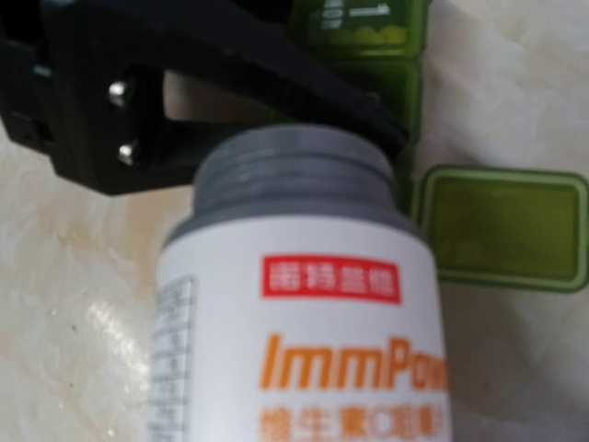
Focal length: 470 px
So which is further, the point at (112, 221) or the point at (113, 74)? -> The point at (112, 221).
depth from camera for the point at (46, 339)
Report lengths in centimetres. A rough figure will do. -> 15 cm.
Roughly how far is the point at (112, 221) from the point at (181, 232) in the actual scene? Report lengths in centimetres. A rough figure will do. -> 10 cm.
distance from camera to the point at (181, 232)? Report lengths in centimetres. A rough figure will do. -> 7 cm.
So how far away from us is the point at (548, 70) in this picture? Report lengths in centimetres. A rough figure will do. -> 13 cm.
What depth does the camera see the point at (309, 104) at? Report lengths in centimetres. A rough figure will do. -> 9 cm.
